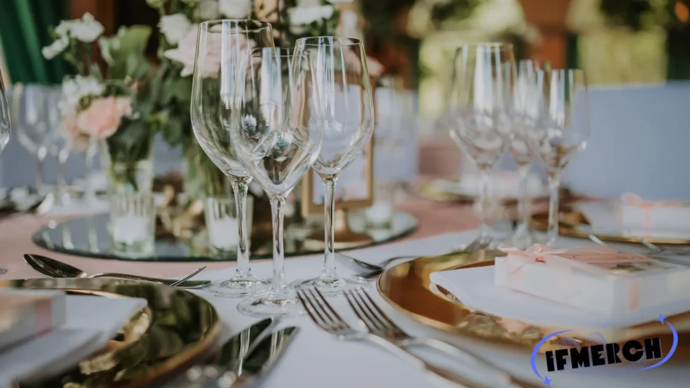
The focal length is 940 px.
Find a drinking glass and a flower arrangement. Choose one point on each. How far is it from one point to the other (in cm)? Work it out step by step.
Drinking glass: pixel (216, 129), depth ≈ 83.4 cm
Flower arrangement: pixel (106, 91), depth ≈ 115.2 cm
Gap across the image ≈ 19.0 cm
Depth gap = 115.2 - 83.4 = 31.8 cm
Straight-line distance = √(gap across the image² + depth gap²) = √(19.0² + 31.8²) = 37.0 cm
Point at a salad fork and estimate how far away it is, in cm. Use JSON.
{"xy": [354, 334], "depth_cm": 70.2}
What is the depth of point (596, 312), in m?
0.704
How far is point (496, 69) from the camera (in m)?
1.056
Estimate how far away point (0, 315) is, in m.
0.644
